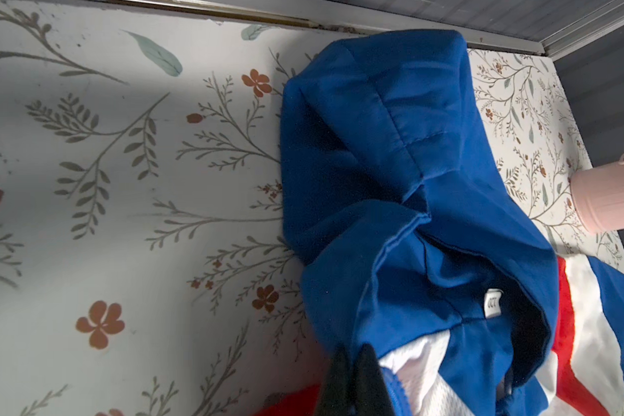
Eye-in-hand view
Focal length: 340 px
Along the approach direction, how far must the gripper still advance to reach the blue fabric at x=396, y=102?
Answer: Around 12.1 centimeters to go.
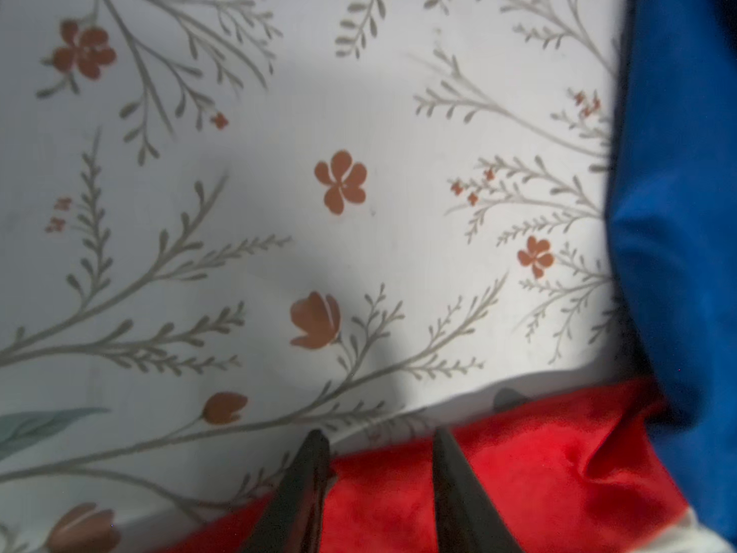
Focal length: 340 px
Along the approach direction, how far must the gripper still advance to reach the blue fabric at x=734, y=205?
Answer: Around 4.8 centimeters to go.
